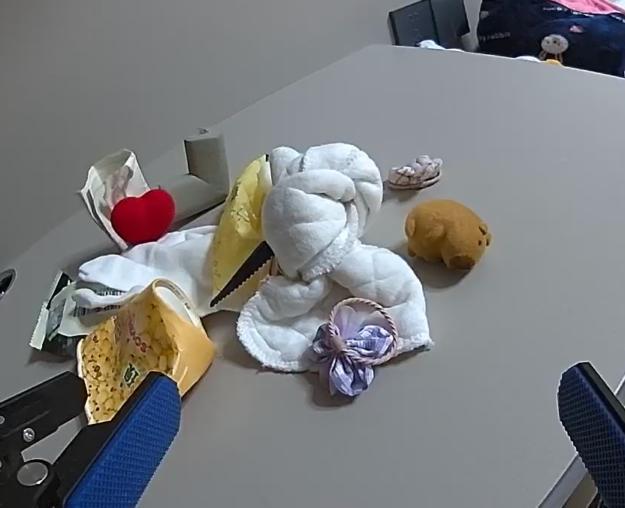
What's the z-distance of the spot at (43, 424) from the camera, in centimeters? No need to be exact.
Maybe 14 cm.
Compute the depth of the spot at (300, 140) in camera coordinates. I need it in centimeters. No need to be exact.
The camera is 43 cm from the spot at (300, 140).
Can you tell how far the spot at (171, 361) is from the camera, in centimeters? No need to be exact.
21 cm, roughly.
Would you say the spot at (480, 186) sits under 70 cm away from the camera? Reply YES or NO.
YES.
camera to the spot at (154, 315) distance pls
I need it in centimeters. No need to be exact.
Depth: 22 cm.
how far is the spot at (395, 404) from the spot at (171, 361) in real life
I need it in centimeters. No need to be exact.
roughly 11 cm
